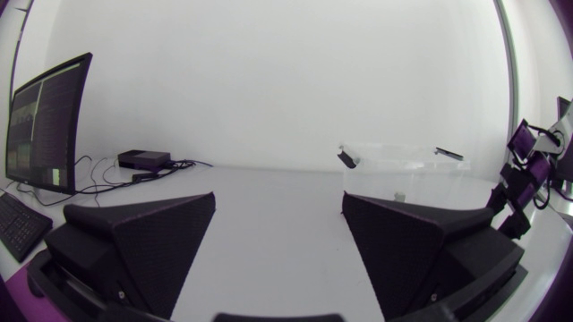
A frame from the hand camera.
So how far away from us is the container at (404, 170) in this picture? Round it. That's 29 cm.
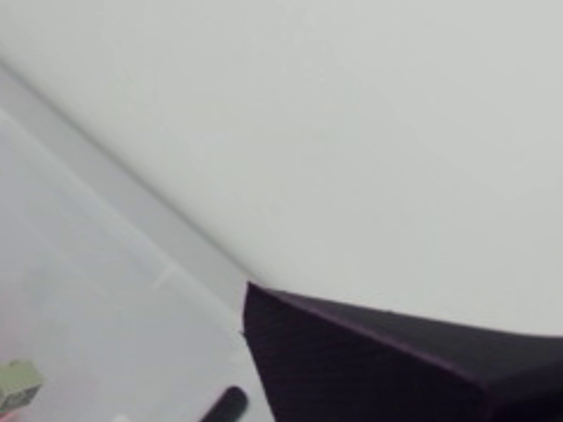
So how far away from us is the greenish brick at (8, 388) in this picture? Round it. That's 28 cm.
